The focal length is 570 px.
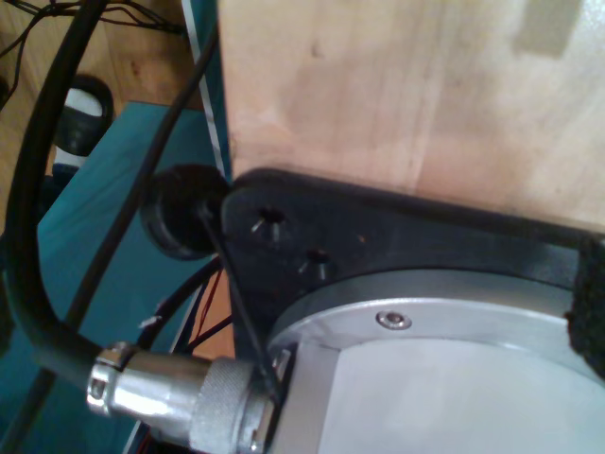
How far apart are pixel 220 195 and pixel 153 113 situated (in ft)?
3.84

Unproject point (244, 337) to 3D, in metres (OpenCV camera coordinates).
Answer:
(-0.017, 0.032, 0.173)

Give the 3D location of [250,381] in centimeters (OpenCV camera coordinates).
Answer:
(-1.3, 3.9, 15.0)

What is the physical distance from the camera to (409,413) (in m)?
0.12

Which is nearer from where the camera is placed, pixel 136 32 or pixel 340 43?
pixel 340 43

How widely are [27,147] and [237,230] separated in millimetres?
114

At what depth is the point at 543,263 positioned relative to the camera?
4.90 inches

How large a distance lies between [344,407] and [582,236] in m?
0.06

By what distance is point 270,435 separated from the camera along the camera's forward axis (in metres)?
0.14

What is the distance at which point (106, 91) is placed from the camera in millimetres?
1272

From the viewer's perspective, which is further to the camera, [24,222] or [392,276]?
[24,222]

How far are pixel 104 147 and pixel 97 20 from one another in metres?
1.00

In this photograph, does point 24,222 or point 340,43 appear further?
point 24,222

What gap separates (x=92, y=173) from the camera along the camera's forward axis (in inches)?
46.08

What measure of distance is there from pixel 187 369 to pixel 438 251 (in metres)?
0.07

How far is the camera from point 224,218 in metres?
0.14

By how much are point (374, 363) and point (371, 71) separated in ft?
0.23

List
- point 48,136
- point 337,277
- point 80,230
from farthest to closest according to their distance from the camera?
point 80,230, point 48,136, point 337,277

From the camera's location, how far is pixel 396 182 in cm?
12.5

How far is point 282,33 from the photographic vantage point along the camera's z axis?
4.17 inches

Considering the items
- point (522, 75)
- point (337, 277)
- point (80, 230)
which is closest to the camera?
point (522, 75)

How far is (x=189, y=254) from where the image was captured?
0.15 meters

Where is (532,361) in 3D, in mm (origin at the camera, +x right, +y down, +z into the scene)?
(52, 30, 131)
